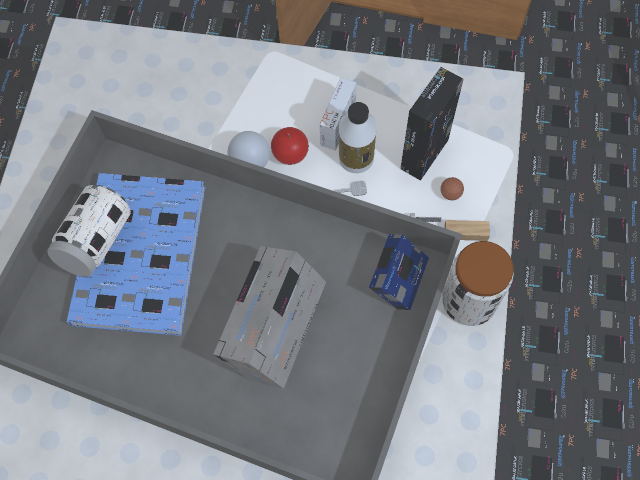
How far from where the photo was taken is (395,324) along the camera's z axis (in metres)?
1.244

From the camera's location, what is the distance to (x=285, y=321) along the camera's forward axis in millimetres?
1167

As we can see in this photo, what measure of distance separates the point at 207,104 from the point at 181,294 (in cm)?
34.1

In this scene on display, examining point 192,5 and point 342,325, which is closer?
point 342,325

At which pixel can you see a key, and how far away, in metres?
(355, 188), 1.329 metres

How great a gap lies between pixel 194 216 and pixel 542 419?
1.174m

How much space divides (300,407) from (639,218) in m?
1.420

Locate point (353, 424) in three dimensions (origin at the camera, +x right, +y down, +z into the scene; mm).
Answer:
(47, 260, 1190)

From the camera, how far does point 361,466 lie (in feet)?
3.831

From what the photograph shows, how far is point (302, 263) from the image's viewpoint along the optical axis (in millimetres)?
1185

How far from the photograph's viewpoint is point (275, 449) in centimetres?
117.9

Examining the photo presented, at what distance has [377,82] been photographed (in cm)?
140.6

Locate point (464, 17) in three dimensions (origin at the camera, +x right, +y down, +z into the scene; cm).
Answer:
(42.0, -64.7, 245.2)

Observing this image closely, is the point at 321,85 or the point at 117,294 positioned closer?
the point at 117,294

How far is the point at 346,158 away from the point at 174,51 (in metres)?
0.372

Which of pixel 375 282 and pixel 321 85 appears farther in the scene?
pixel 321 85

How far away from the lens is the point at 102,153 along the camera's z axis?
53.60 inches

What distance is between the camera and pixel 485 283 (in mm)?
1116
